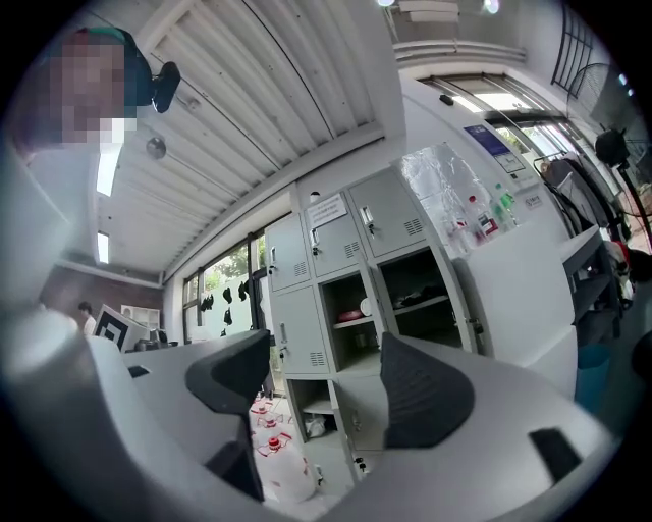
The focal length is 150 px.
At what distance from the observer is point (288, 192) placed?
1659 millimetres

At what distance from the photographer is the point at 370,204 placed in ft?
2.388

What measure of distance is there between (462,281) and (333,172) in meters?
1.469

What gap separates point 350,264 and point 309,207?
0.436m

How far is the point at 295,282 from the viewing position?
79.0cm

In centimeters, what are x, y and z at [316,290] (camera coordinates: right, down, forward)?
(-4.8, 15.8, 73.1)

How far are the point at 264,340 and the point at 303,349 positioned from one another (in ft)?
2.346

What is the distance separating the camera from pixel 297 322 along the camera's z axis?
72.5cm

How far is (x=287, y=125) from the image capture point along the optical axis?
122.9 cm

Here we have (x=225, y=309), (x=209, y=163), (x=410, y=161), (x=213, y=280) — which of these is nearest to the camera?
(x=410, y=161)

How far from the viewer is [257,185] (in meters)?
1.799

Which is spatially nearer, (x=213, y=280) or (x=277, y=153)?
(x=277, y=153)

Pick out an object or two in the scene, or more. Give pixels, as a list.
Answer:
- low door (357, 419)

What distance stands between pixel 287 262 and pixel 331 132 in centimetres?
149.2

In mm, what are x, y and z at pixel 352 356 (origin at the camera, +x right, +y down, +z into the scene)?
(149, 550, 763)

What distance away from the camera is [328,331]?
65.7 cm

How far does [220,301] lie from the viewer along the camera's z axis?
2.225m

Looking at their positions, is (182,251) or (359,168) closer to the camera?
(359,168)
